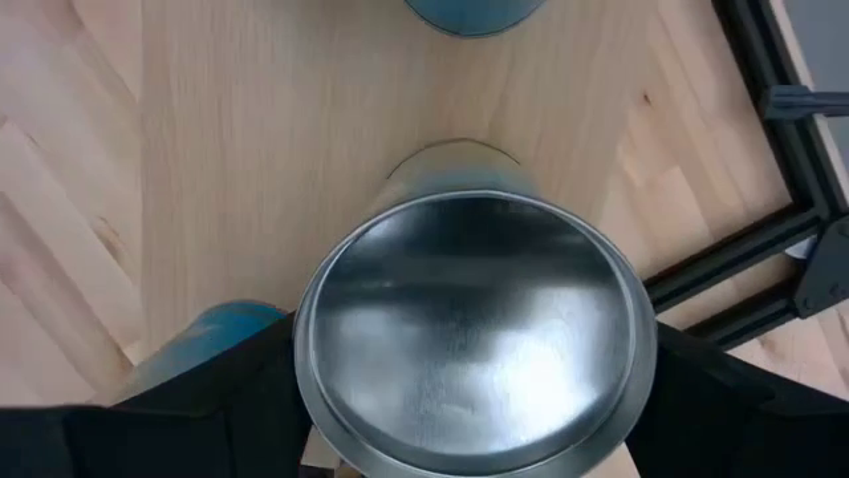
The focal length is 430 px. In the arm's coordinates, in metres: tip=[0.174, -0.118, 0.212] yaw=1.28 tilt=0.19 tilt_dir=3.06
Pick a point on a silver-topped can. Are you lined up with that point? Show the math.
Silver-topped can: at (472, 347)
Where the gripper would land: (464, 316)
Gap right in the picture ≈ 0.000 m
Gap up in the picture ≈ 0.004 m
Picture right, in the arm's axes = (cos(yaw), sin(yaw)) = (cos(1.28), sin(1.28)) = (0.287, 0.958)
Picture up, in the arm's axes = (-sin(yaw), cos(yaw)) = (-0.958, 0.287)
Move = gap right × picture right + gap up × picture up = 0.000 × (0.287, 0.958) + 0.004 × (-0.958, 0.287) = (-0.004, 0.001) m
Target = tip + move = (0.174, -0.118) + (-0.004, 0.001) = (0.170, -0.117) m
Distance to move = √((-0.004)² + 0.001²) = 0.004 m
Lined up (within 0.02 m)? 0.004 < 0.02, so yes
